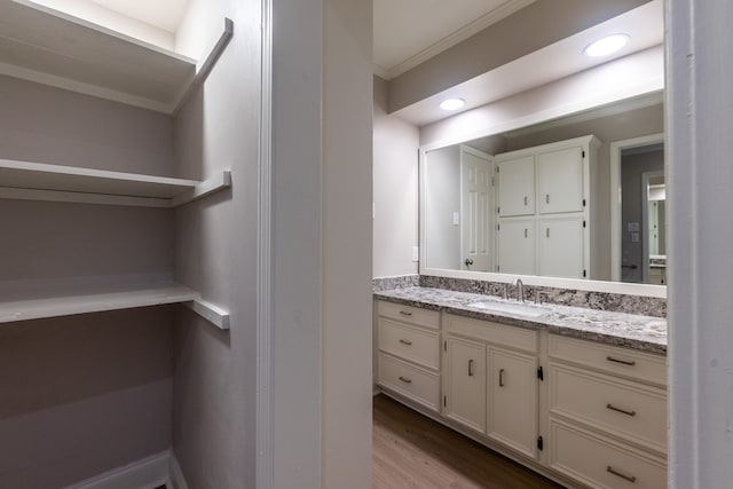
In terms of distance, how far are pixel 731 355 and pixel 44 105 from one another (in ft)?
7.24

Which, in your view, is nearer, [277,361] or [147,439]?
[277,361]

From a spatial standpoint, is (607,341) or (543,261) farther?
(543,261)

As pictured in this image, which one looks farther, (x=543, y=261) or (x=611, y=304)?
(x=543, y=261)

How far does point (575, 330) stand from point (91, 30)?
2.34 m

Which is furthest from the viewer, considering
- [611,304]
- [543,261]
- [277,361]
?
[543,261]

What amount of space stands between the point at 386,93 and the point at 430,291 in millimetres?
1747

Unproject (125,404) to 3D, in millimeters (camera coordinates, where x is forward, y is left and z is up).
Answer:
(1613, 1237, -823)

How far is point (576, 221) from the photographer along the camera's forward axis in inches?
83.8

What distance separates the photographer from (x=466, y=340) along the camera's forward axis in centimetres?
201

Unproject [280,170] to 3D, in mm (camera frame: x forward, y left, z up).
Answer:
(821, 226, 194)

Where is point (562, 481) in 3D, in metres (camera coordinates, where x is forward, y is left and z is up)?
(1.66, -1.04, -1.25)

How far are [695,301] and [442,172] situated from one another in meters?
2.69

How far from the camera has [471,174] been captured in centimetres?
270

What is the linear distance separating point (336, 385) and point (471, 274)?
1.91 m

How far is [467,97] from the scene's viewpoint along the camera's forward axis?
7.81 ft

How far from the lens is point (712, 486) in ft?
0.94

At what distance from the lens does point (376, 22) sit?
210 centimetres

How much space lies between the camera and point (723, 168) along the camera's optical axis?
0.89 ft

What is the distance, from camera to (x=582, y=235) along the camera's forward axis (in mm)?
2094

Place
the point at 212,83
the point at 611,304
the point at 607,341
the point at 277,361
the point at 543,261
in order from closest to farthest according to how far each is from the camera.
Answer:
1. the point at 277,361
2. the point at 212,83
3. the point at 607,341
4. the point at 611,304
5. the point at 543,261

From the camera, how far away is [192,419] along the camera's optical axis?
1.41 metres

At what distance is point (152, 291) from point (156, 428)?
0.83 m
